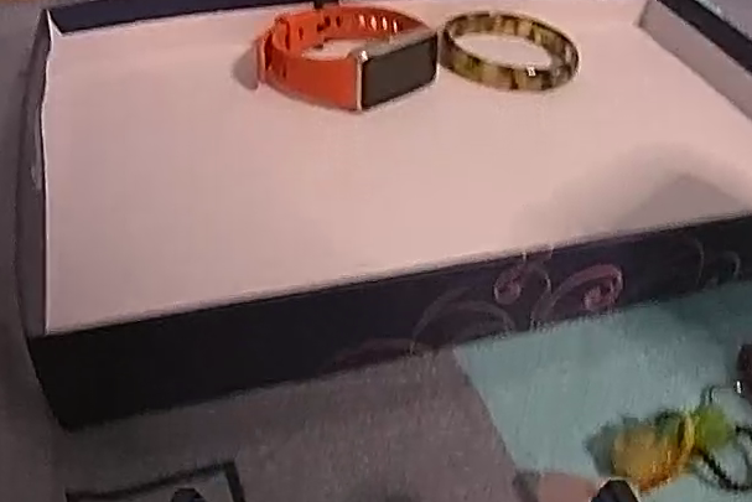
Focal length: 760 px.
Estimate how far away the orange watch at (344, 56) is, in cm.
29.1
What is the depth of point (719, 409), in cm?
17.8
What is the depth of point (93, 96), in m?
0.27
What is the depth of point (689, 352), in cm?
20.7
